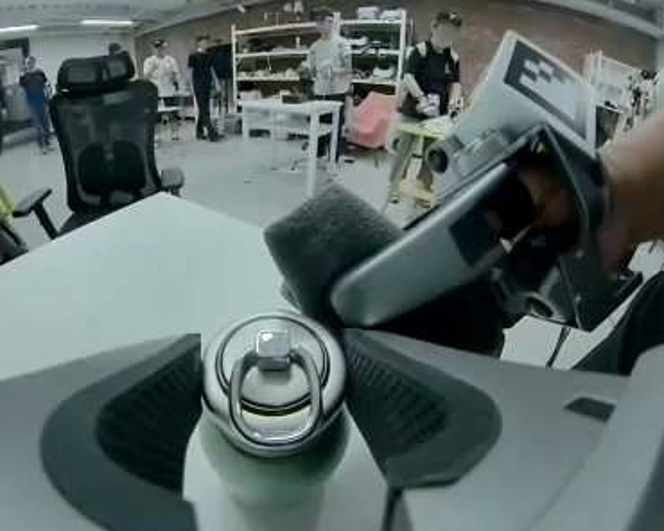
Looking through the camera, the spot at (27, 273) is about 0.8 ft away.
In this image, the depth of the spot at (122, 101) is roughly 2.6 ft.
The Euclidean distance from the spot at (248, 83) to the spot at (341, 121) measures 9.0 ft.
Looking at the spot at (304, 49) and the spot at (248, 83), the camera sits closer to the spot at (304, 49).
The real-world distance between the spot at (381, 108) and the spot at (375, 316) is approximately 12.2 ft.
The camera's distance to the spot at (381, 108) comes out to 10.4 ft.
